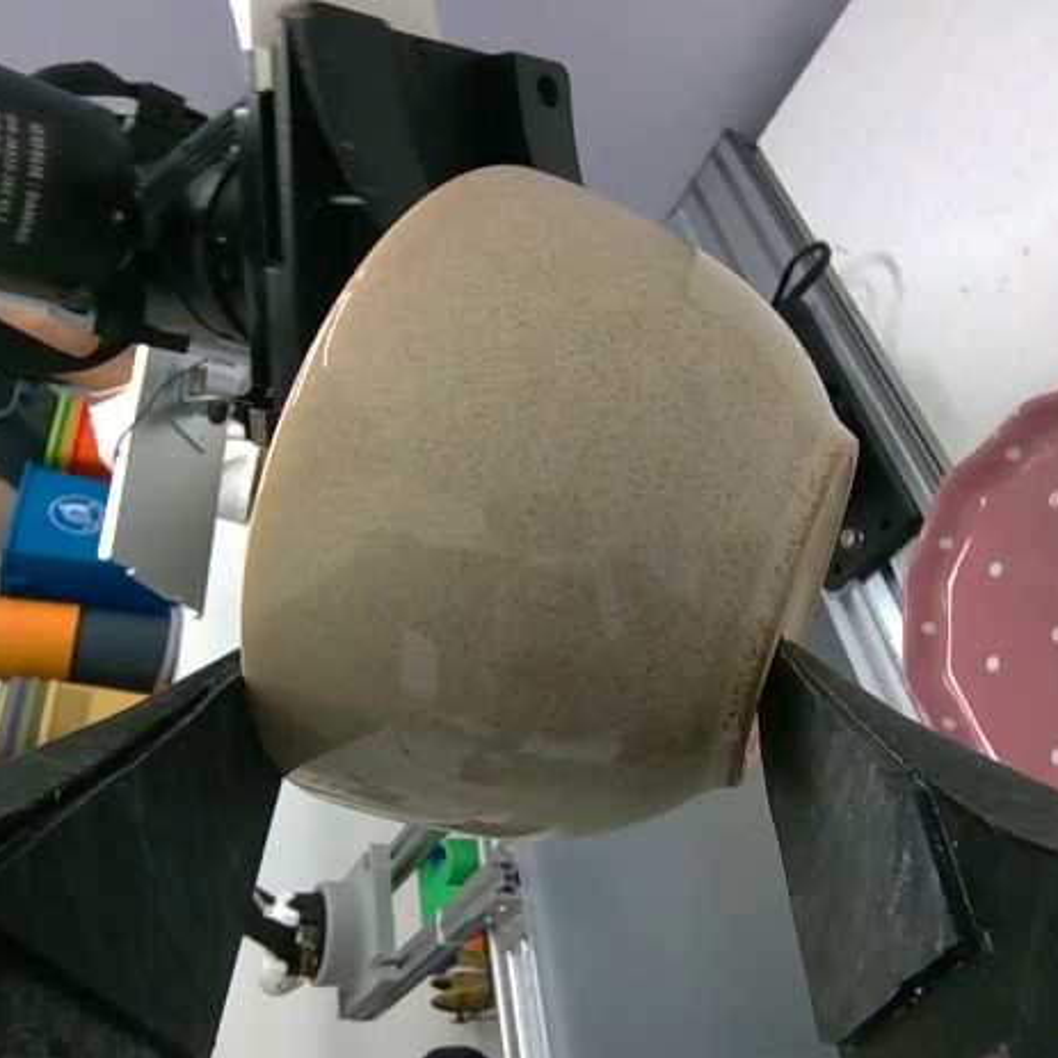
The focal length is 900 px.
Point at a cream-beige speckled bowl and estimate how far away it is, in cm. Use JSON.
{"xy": [554, 492], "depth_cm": 11.6}
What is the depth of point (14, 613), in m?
2.371
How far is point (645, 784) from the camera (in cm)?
13.0
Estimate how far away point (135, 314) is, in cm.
26.4
